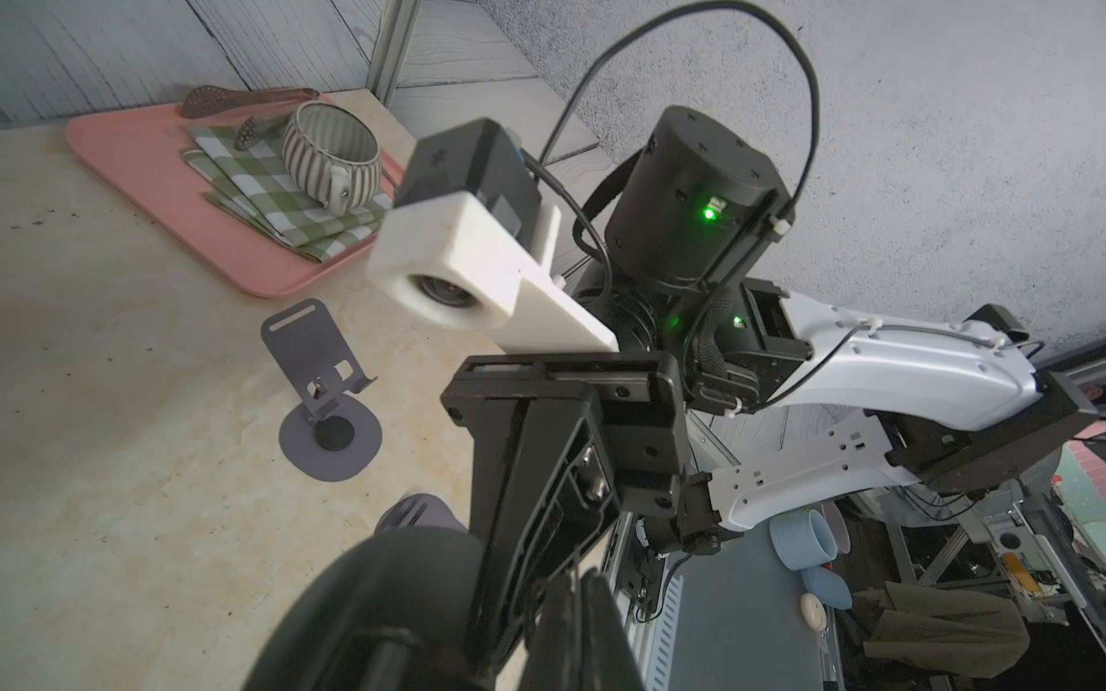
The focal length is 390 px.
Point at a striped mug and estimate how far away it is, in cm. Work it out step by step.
Position in the image: (347, 174)
Edge pixels: (299, 187), (363, 123)
Size in the image = √((363 - 299)² + (187 - 123)²) = 91 px
True size ≈ 10.6 cm
Distance from the camera = focal length × true size / size in the image = 390 × 10.6 / 91 = 45.4 cm
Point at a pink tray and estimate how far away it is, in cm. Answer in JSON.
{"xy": [128, 145], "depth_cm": 37.1}
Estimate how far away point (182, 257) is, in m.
0.365
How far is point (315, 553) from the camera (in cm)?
33.2
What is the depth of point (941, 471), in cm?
30.8
